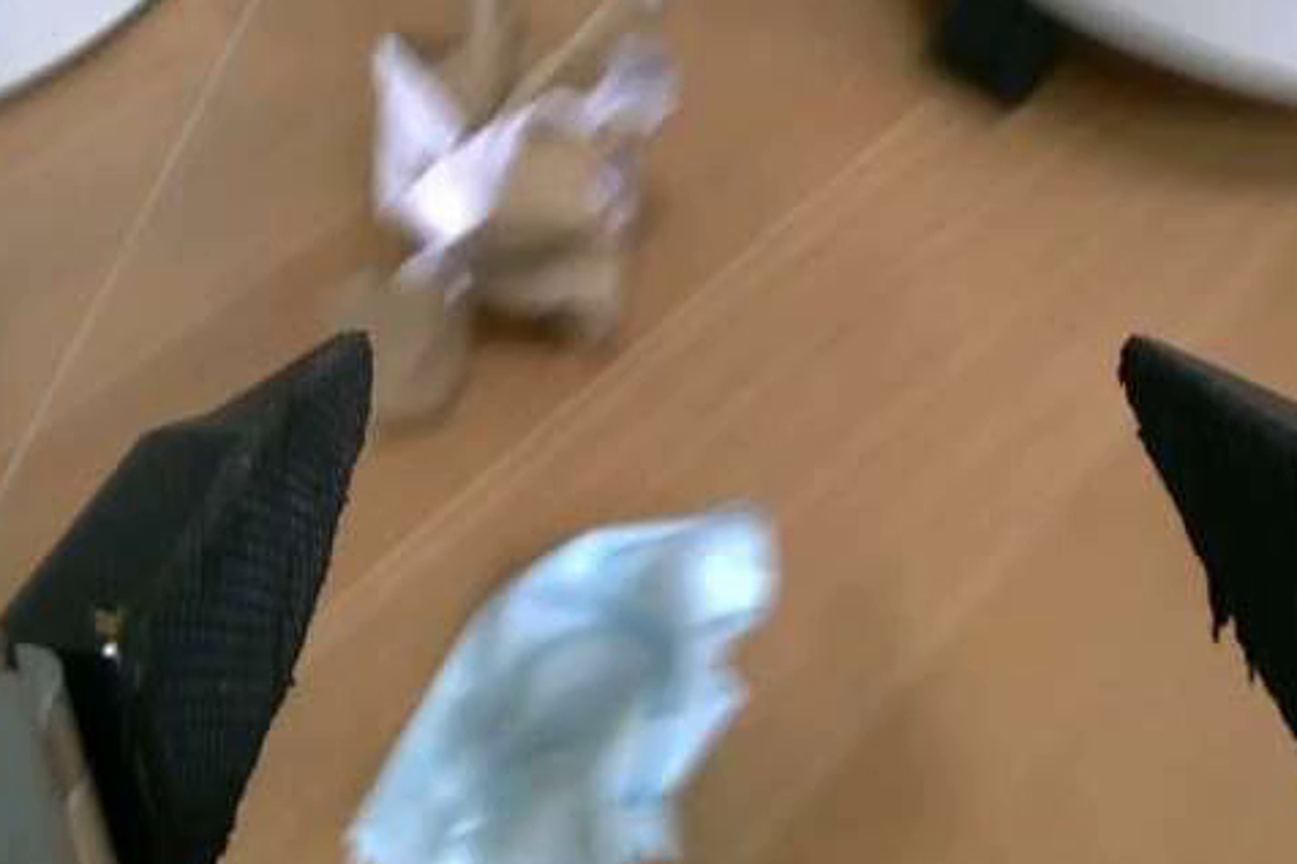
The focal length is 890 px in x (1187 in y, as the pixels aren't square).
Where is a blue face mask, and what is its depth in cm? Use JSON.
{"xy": [568, 731], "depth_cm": 30.7}
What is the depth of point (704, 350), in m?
0.40
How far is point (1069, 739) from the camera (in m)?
0.30
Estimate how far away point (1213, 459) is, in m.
0.10
